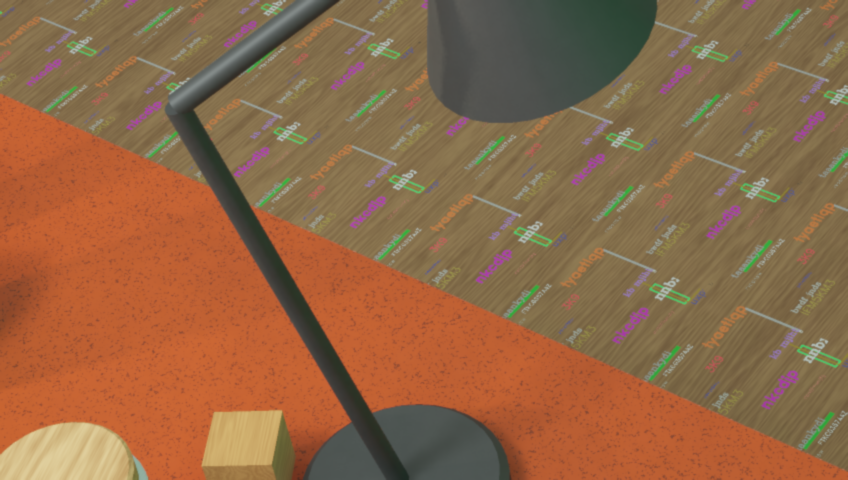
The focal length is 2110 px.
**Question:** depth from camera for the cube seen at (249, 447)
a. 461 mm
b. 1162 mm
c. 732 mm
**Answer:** b

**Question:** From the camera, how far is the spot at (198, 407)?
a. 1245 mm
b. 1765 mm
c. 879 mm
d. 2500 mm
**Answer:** a

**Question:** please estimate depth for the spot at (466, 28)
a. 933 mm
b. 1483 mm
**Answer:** a

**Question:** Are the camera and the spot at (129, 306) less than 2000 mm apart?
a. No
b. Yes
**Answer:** b

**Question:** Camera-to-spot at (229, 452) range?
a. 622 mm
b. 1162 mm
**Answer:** b

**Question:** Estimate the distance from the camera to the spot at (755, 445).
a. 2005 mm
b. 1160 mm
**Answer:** b

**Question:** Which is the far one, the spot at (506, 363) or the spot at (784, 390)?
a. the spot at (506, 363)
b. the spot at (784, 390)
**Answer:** b

